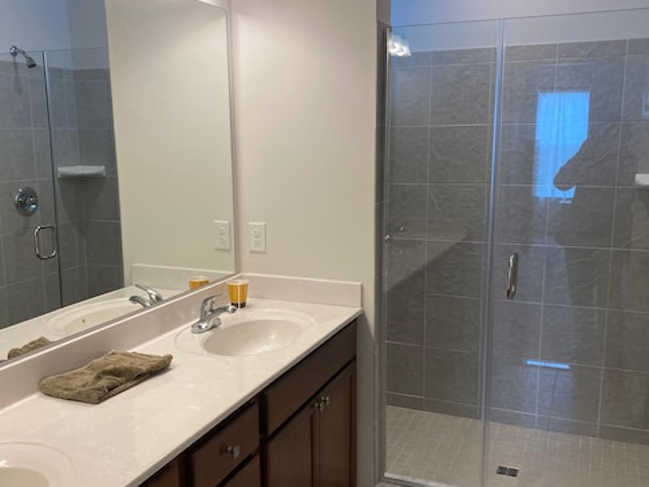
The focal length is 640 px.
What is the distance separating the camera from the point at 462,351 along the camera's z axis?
311cm

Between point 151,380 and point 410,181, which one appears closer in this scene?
point 151,380

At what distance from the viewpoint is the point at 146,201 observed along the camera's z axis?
227 centimetres

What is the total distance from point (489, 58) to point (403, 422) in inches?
68.6

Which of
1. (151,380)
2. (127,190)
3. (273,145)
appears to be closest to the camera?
(151,380)

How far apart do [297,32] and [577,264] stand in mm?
1652

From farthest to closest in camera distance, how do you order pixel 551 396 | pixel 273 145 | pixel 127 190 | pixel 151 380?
pixel 551 396 > pixel 273 145 > pixel 127 190 > pixel 151 380

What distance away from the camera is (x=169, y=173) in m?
2.39

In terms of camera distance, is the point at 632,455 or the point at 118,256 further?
the point at 632,455

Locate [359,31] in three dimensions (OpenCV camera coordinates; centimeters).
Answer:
(13, -78, 238)

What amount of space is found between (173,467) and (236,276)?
51.9 inches

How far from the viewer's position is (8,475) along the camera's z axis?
129 cm

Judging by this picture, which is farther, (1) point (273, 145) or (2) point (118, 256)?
(1) point (273, 145)

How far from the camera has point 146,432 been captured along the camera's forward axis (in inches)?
56.8

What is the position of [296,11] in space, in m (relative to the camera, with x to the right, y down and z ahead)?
(-0.11, -0.88, 2.45)

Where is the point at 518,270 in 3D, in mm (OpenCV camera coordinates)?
(927, 132, 3059)

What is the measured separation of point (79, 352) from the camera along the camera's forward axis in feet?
6.09

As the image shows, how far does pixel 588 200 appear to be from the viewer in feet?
9.55

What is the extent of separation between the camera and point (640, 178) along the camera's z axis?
9.19ft

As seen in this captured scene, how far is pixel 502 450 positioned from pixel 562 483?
32 centimetres

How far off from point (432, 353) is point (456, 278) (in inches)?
15.5

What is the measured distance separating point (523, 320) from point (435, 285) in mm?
458

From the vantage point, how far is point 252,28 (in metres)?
2.53
